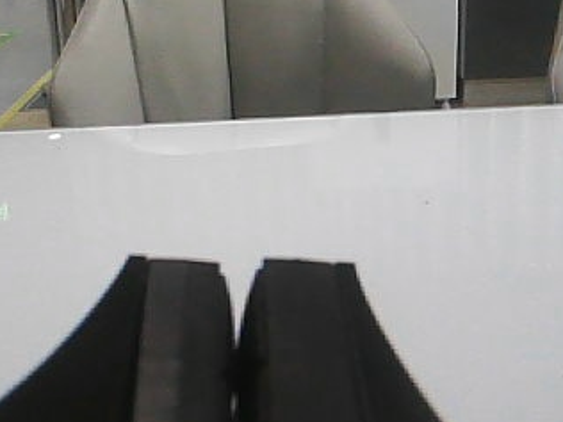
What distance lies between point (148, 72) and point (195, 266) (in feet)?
3.418

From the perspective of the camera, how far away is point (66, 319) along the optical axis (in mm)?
548

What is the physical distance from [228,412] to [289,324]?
0.56 inches

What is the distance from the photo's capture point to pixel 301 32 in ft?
3.756

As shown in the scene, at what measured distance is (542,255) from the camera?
0.598 metres

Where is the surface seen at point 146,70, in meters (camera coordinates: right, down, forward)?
(-0.176, -0.184, 1.128)

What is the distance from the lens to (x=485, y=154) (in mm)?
780

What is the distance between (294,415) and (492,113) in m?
0.836

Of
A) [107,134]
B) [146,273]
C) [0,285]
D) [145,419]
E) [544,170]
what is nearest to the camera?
[145,419]

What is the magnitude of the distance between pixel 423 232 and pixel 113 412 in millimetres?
568

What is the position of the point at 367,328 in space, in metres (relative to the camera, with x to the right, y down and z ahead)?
(0.010, 0.013, 0.103)

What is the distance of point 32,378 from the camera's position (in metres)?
0.087

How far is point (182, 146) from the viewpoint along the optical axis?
2.757 feet

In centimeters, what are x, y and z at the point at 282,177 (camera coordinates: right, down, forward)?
(0.1, -2.9, 75.4)

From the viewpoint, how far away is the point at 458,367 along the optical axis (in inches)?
18.97

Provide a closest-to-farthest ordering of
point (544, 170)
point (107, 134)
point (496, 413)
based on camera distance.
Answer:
1. point (496, 413)
2. point (544, 170)
3. point (107, 134)

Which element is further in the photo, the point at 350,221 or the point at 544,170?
the point at 544,170

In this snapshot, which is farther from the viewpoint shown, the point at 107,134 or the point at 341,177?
the point at 107,134

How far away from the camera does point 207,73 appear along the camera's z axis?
3.824 ft

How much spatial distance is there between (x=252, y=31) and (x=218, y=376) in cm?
109.9

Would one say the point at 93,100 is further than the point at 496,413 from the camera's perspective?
Yes

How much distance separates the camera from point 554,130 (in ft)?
2.704

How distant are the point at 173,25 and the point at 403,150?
18.36 inches
